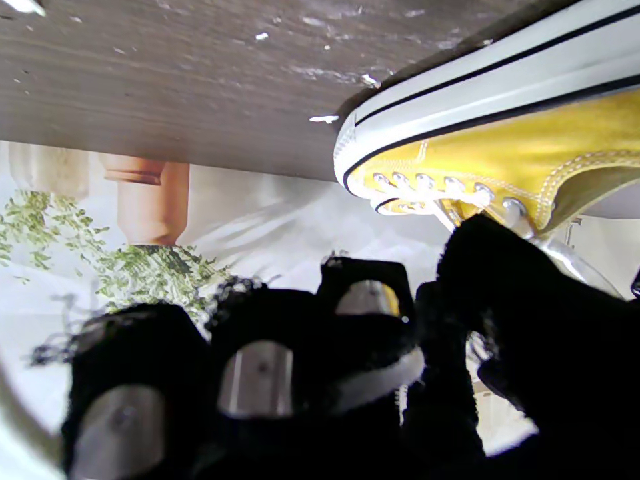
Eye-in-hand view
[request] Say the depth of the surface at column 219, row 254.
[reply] 494 mm
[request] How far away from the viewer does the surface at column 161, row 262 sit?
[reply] 456 mm
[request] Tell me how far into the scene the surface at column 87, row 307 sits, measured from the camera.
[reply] 416 mm
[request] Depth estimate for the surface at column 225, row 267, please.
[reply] 499 mm
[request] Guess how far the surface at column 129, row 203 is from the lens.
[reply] 429 mm
